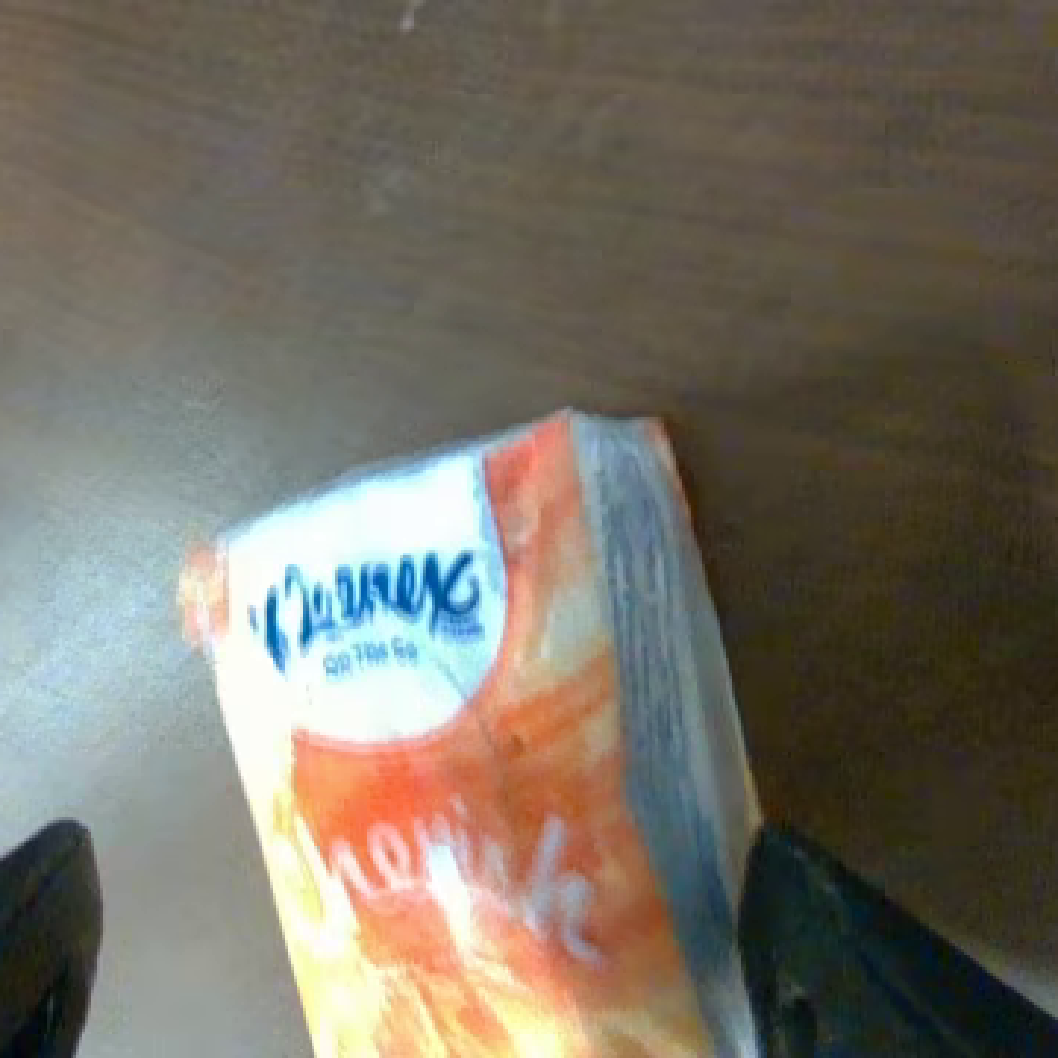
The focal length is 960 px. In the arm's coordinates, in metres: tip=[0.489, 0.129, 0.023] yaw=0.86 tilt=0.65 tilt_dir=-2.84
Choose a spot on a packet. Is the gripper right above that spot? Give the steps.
Packet: at (451, 621)
Going straight down, the gripper lands at: (404, 875)
Gap right in the image: about 0.007 m
Gap up in the image: about 0.027 m
Image right, in the arm's axes = (cos(yaw), sin(yaw)) = (cos(0.86), sin(0.86)) = (0.652, 0.758)
Image up, in the arm's axes = (-sin(yaw), cos(yaw)) = (-0.758, 0.652)
Move = gap right * image right + gap up * image up = 0.007 * (0.652, 0.758) + 0.027 * (-0.758, 0.652) = (-0.016, 0.023) m
New position = tip + move = (0.489, 0.129) + (-0.016, 0.023) = (0.473, 0.152) m
Length of the move = sqrt((-0.016)^2 + 0.023^2) = 0.028 m
Lined up (within 0.02 m)? 0.028 >= 0.02, so no
